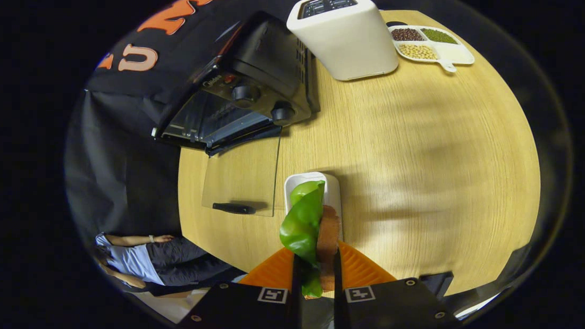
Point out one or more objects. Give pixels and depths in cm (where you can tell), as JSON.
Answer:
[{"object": "table", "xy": [421, 160], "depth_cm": 19.4}, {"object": "sandwich", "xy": [312, 229]}]

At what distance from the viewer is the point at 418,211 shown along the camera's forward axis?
0.186m

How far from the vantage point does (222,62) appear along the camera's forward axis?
15.0cm

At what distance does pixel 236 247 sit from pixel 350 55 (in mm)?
526

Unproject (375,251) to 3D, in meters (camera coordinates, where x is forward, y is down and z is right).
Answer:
(0.209, 0.151, 0.120)

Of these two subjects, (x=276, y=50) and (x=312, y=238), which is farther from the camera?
(x=276, y=50)

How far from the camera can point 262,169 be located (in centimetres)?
36.6

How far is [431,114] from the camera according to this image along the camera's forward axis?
19.0 centimetres

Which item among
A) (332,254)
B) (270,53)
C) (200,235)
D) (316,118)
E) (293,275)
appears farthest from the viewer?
(200,235)

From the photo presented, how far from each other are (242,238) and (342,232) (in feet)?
0.845

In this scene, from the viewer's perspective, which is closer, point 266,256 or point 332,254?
point 332,254

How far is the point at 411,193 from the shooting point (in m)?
0.196

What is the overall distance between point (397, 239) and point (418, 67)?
33.9 centimetres

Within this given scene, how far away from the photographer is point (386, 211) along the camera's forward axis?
21.3 cm

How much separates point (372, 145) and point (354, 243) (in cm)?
17.6

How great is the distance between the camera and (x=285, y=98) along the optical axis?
0.758 ft

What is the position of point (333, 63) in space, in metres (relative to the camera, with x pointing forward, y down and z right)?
(0.233, -0.190, 0.060)

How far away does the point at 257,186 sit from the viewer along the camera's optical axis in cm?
36.7
